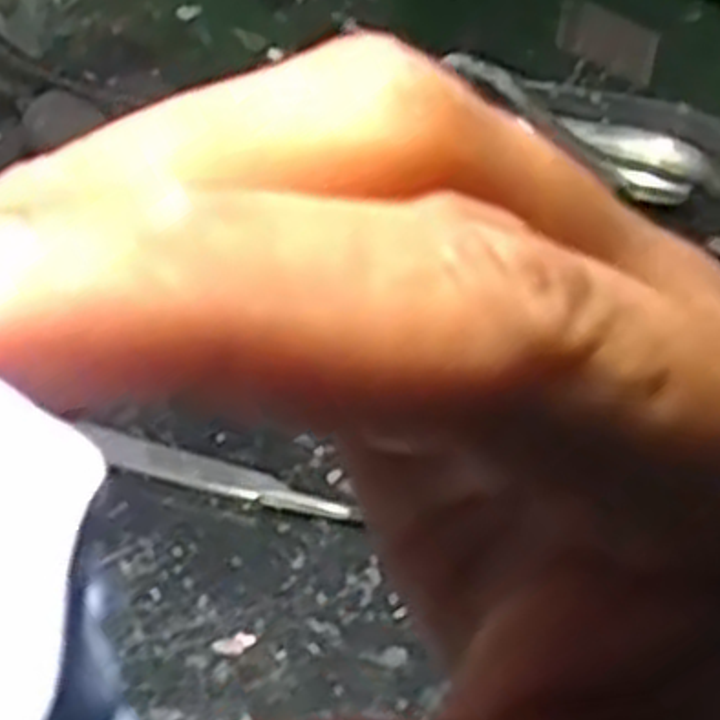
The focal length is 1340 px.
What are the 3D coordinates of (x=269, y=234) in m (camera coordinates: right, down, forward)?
(-0.006, -0.008, 0.091)

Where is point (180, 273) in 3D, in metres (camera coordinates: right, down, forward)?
(-0.012, -0.006, 0.086)

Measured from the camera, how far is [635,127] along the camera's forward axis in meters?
0.513

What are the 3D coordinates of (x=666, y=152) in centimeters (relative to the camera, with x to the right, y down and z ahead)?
(11.5, -7.8, 51.0)

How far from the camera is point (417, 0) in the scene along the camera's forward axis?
1.940 feet

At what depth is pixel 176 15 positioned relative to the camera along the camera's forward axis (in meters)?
0.564

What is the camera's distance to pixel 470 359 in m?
0.095

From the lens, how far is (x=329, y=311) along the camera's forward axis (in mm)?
91

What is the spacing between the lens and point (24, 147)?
46.3cm

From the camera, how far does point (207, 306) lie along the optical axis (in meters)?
0.087

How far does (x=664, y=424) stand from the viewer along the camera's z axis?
4.22 inches

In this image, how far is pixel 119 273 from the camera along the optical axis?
0.279 feet
